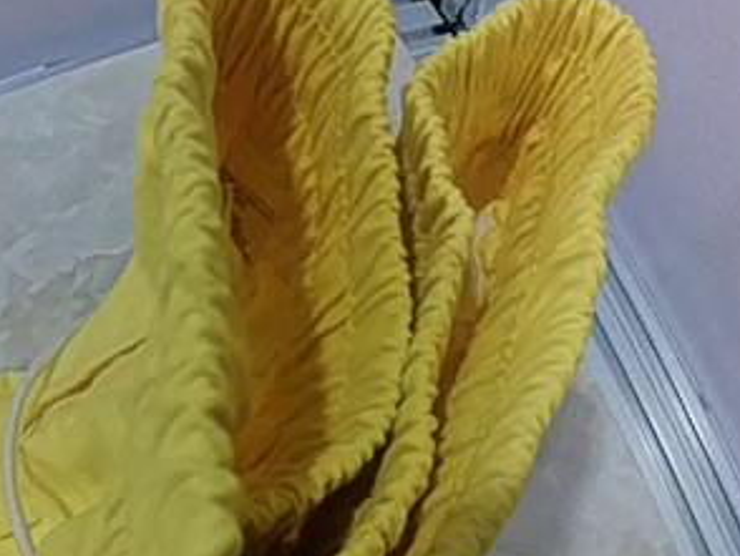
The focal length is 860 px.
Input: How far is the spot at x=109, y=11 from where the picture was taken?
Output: 0.440m
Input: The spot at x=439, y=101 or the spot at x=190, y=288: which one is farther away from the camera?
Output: the spot at x=439, y=101
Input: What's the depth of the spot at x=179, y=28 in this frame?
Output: 0.105m
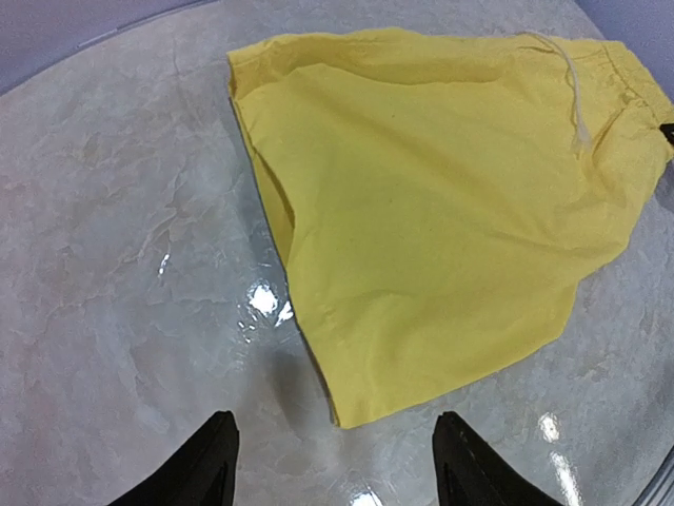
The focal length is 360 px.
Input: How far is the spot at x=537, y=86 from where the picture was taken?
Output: 0.321m
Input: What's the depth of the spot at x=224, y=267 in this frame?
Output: 0.233m
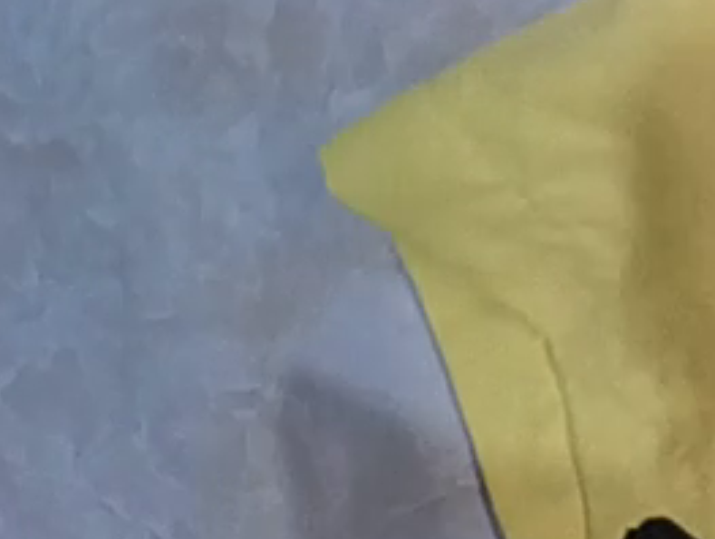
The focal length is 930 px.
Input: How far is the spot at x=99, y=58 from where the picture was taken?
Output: 0.218m
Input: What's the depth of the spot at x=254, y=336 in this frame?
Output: 0.209m
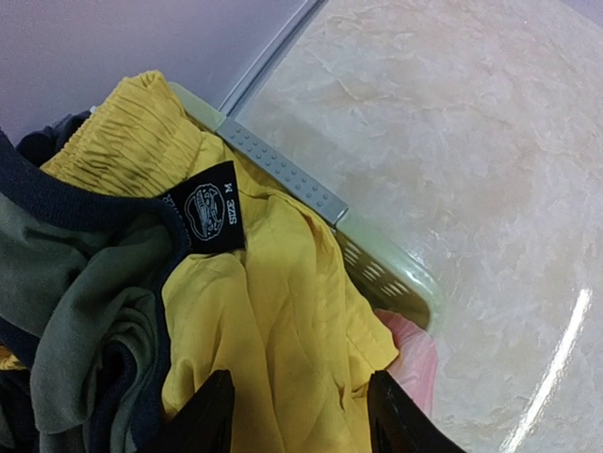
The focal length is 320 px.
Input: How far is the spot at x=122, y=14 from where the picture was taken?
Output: 0.157m
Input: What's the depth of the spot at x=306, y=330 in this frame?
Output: 0.111m
